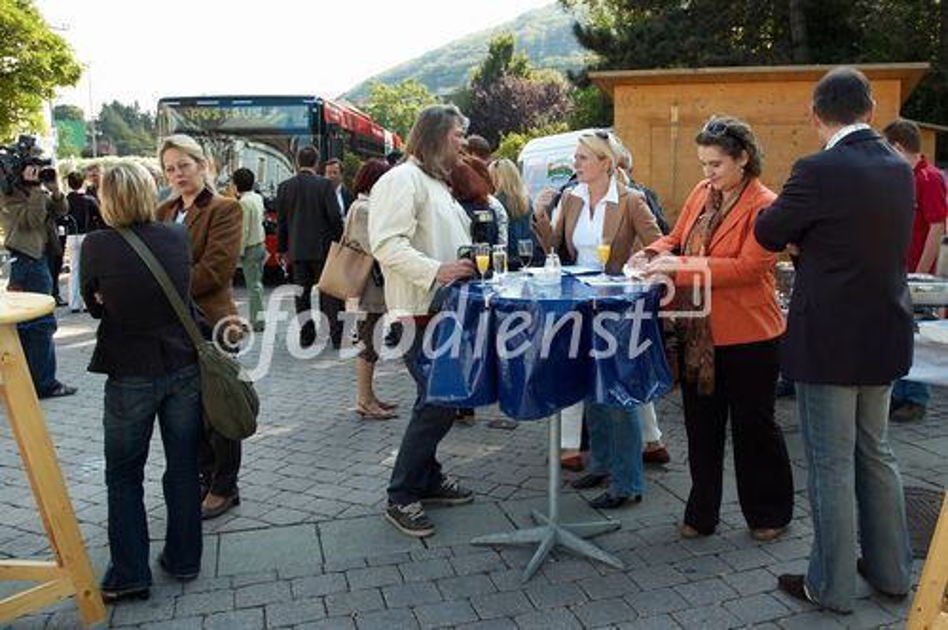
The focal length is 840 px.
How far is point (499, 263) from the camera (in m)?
4.09
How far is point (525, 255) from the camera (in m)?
4.45
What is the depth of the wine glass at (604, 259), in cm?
425.8
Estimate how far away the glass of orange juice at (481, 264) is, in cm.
370.3
